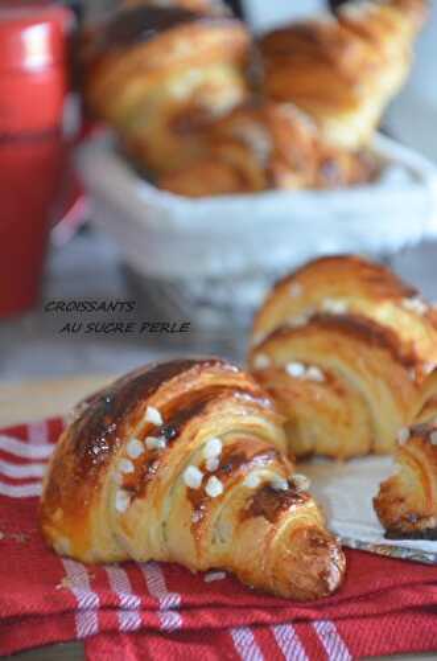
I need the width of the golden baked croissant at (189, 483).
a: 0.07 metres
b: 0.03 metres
a
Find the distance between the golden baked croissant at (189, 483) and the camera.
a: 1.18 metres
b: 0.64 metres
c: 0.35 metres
b
